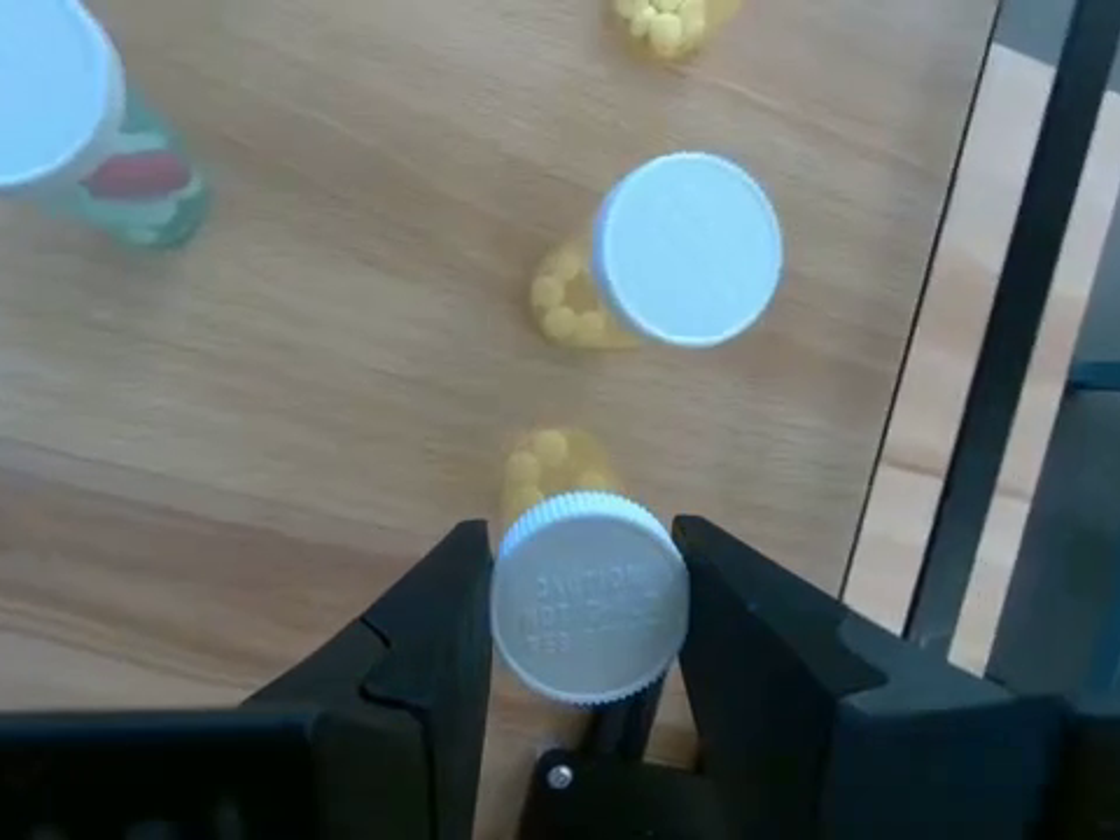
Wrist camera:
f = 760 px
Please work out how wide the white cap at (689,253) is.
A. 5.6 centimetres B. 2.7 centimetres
B. 2.7 centimetres
